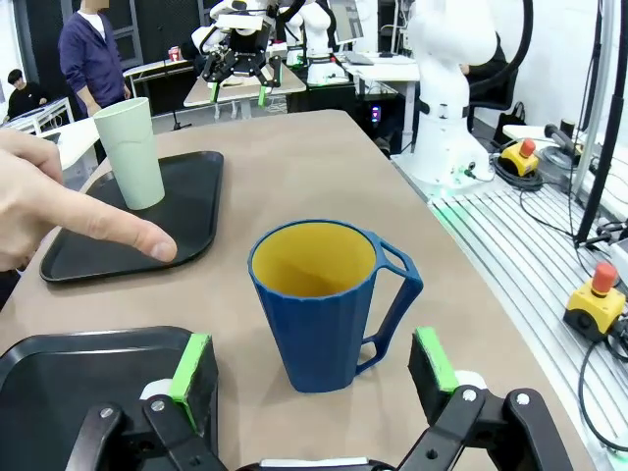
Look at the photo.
the depth move for the blue cup to reach the tray at pixel (186, 213), relative to the camera, is farther
The blue cup lies, in relation to the tray at pixel (186, 213), on the right side of it in the image.
